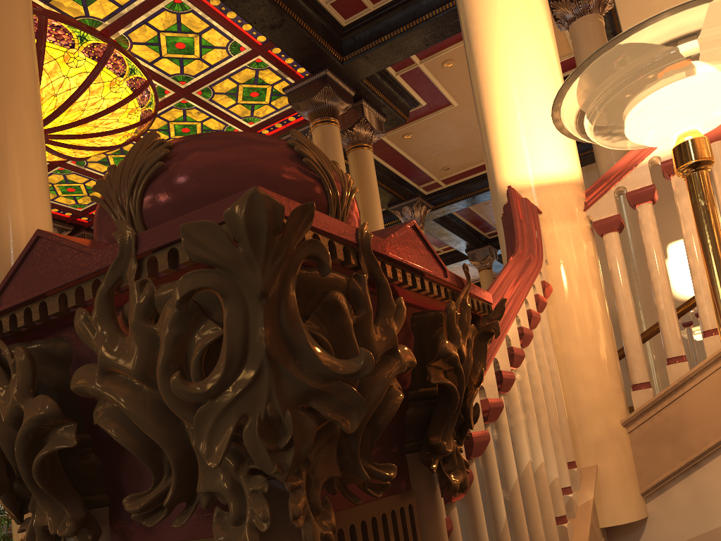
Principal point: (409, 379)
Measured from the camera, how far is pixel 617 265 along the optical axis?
2.21 meters

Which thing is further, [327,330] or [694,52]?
[694,52]

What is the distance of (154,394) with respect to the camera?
18.5 inches

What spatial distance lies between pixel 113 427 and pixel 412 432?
1.11 feet

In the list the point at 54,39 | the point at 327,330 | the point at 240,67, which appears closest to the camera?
the point at 327,330

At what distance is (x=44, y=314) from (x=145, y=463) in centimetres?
16

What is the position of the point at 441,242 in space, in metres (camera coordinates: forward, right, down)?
(15.34, 0.76, -3.43)

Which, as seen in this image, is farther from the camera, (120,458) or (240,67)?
(240,67)

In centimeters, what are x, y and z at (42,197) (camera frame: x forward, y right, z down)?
(385, -232, -114)

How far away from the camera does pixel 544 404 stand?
71.6 inches

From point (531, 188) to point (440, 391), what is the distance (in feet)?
5.71

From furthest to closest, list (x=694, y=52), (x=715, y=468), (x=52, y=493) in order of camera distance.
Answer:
(x=715, y=468) > (x=694, y=52) > (x=52, y=493)

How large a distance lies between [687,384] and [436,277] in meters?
1.70

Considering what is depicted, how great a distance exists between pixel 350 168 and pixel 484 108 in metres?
6.32

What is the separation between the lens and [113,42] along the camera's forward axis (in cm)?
660

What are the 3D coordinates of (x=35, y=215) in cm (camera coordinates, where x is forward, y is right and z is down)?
(378, -232, -101)

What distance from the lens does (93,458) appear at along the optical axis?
0.58 metres

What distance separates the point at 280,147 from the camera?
62 cm

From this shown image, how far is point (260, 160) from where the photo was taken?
1.94 ft

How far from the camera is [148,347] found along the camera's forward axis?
45cm

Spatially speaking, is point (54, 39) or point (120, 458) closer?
point (120, 458)

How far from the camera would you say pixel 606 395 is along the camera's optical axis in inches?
83.8

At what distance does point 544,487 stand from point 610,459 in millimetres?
535
